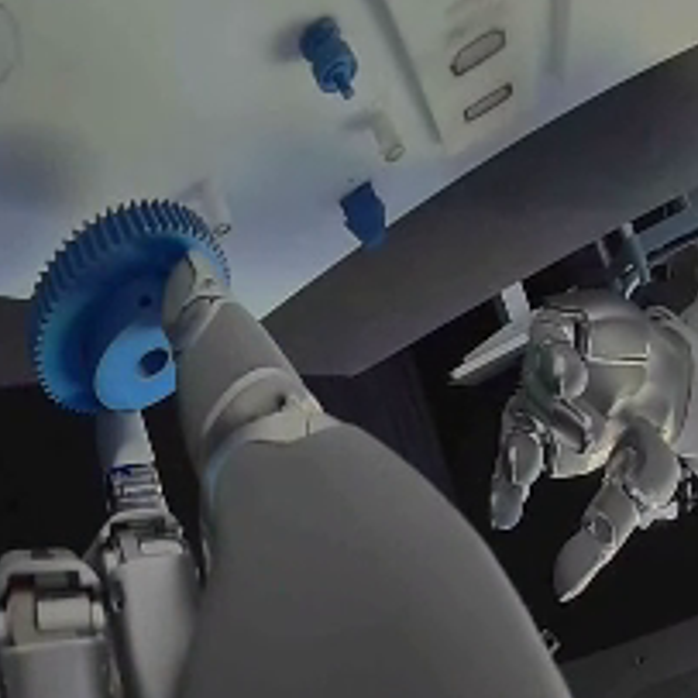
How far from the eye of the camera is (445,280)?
1.640 feet

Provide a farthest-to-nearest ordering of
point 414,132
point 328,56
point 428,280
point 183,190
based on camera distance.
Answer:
1. point 428,280
2. point 414,132
3. point 183,190
4. point 328,56

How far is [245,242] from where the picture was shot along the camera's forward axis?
0.785 ft

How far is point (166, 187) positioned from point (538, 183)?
290mm

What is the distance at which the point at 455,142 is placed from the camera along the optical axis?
0.758 ft

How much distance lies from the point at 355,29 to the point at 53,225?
119 mm

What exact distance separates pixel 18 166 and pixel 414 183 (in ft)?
0.673

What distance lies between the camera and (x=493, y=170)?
0.303m

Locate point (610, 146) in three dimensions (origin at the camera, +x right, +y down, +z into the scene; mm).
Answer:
(205, -134, 340)

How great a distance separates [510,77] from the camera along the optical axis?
0.198 meters

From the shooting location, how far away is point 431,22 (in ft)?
0.497

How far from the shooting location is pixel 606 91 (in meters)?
0.257

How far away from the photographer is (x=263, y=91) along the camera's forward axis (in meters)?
0.156

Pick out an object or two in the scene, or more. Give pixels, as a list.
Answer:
- blue gear [122, 300]

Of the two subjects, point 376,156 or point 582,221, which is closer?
point 376,156

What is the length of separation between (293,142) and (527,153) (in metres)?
0.182

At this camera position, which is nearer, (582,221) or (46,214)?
(46,214)

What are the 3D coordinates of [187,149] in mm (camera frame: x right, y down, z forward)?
(-55, -60, 160)
